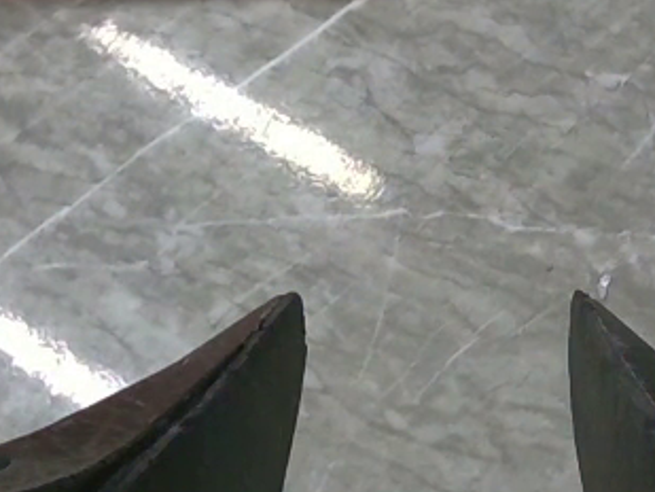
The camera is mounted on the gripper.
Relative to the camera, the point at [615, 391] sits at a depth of 10 cm.
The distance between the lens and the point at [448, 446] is 32 cm.
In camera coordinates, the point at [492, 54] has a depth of 34 cm.
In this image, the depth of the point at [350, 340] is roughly 33 cm.
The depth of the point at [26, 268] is 36 cm.
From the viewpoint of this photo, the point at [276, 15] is 36 cm away.
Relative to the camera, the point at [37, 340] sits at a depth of 35 cm.
